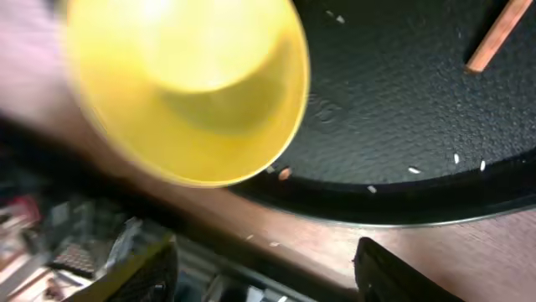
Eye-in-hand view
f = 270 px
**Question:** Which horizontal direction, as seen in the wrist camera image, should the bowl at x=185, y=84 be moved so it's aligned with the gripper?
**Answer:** Right.

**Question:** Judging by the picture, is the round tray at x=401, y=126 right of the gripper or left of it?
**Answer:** Right.

